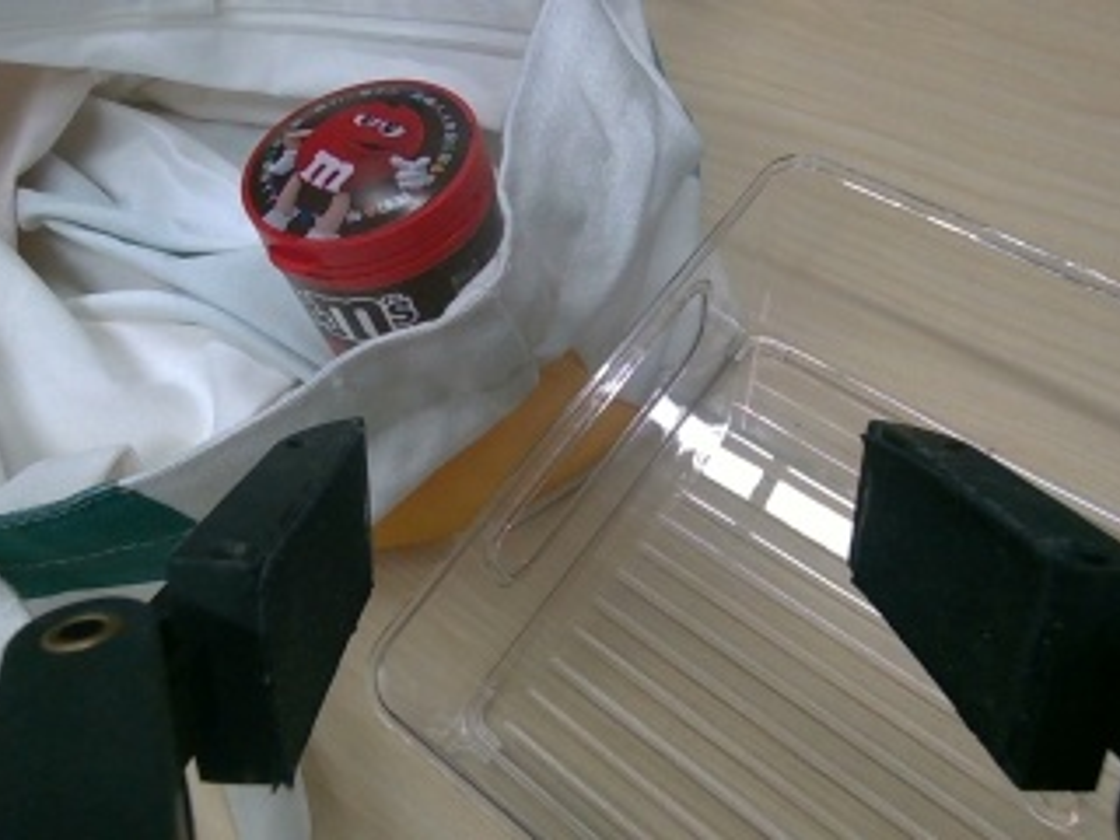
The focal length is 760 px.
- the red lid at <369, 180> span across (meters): 0.058
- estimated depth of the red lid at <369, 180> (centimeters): 18.5
